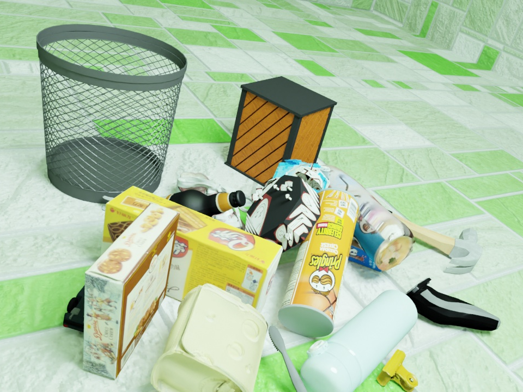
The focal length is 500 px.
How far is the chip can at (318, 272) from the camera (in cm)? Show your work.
Edge pixels: (335, 189), (302, 335)
True size across the view ≈ 21.6 cm
Apparent size = sqrt((335 - 302)^2 + (335 - 189)^2) = 150 px
Depth = focal length * true size / apparent size = 500 * 21.6 / 150 = 72.0 cm
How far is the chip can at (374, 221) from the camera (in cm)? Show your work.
Edge pixels: (329, 177), (411, 251)
True size across the view ≈ 18.8 cm
Apparent size = sqrt((411 - 329)^2 + (251 - 177)^2) = 110 px
Depth = focal length * true size / apparent size = 500 * 18.8 / 110 = 85.5 cm
